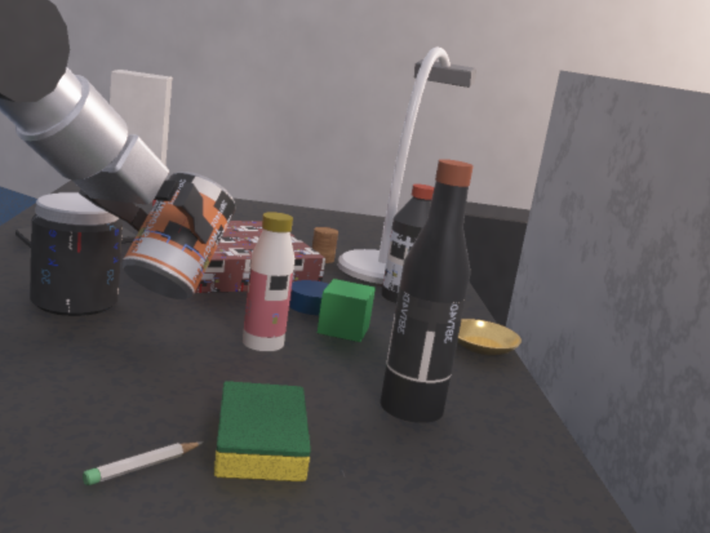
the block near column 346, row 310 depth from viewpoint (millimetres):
823
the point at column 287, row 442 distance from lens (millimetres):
559
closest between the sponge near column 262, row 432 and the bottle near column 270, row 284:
sponge
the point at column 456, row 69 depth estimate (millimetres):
1110
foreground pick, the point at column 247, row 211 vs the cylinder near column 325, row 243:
cylinder near column 325, row 243
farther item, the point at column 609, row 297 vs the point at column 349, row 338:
point at column 609, row 297
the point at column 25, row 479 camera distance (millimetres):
518
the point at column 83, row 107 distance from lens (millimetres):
589
